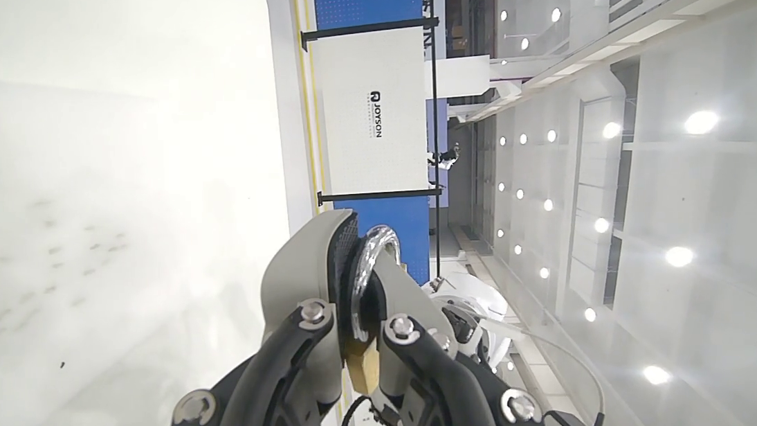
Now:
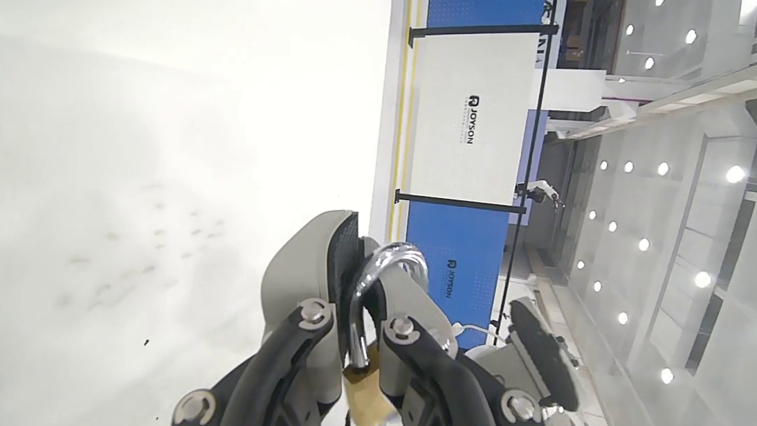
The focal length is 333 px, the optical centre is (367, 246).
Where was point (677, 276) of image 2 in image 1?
[580, 226]
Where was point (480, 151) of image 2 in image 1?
[390, 143]
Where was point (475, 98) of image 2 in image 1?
[376, 94]
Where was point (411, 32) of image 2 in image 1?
[303, 36]
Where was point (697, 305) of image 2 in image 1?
[601, 248]
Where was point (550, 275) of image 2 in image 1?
[476, 248]
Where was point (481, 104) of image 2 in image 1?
[383, 98]
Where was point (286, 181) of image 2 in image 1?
[187, 188]
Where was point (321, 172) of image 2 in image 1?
[224, 176]
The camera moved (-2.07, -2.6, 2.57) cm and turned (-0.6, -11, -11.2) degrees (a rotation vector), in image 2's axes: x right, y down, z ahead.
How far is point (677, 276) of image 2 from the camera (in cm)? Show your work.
Match in image 1: (580, 226)
Lens distortion: too large to triangulate
Depth by eye ≈ 470.6 cm
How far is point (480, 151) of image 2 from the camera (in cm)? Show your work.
Match in image 1: (390, 143)
Lens distortion: small
Without the rotation = (390, 143) rotated by (0.6, 11, 11.2) degrees = (477, 148)
Shift in x = 477 - 480 = -3 px, too small to triangulate
Depth by eye ≈ 285.7 cm
